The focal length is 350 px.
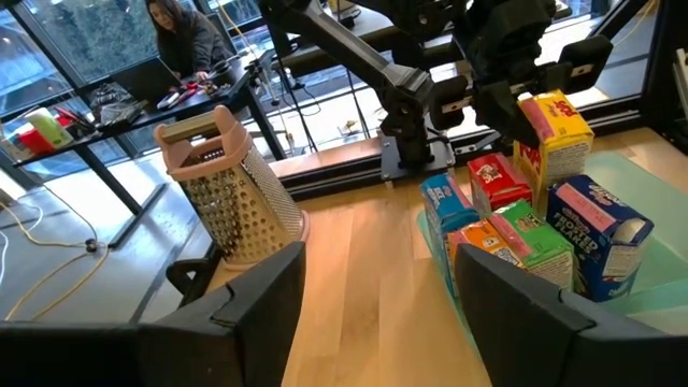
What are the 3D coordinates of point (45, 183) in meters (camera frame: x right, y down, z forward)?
(-3.537, -0.163, 4.034)

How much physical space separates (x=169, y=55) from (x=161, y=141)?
2.435 metres

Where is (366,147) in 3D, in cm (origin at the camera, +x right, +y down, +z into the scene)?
(4.0, -10.4, 73.5)

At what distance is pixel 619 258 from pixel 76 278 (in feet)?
10.304

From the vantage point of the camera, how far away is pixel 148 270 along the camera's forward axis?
2.289 metres

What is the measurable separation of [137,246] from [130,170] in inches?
60.24

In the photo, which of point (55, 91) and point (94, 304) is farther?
point (55, 91)

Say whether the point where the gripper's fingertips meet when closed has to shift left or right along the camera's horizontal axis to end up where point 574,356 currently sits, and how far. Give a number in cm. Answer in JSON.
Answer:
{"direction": "right", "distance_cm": 2.8}

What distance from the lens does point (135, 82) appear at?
2213 mm

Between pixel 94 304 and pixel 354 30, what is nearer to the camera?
pixel 354 30

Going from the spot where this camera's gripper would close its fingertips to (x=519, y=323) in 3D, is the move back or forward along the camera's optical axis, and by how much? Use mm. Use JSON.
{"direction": "back", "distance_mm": 38}

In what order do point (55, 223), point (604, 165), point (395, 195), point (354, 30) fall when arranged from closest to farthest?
point (604, 165)
point (395, 195)
point (354, 30)
point (55, 223)

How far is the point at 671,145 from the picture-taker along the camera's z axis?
1.603 ft

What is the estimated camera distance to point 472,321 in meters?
0.094

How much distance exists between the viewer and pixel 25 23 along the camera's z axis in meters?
3.058

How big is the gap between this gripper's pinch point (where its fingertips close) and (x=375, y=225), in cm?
45.0

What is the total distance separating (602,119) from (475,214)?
1.273ft

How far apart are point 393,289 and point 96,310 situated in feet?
7.883

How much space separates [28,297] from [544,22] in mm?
3402

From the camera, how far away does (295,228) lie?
0.562 meters

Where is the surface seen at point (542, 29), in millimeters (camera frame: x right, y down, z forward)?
(198, -170, 349)

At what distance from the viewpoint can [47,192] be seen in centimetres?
406.6

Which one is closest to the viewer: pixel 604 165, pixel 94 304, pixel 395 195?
pixel 604 165

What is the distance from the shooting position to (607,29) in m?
0.460

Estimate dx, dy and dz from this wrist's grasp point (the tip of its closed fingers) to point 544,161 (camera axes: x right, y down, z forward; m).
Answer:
(0.174, -0.052, 0.213)

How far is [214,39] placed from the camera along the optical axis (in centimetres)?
256.4

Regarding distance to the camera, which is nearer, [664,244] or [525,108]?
[525,108]
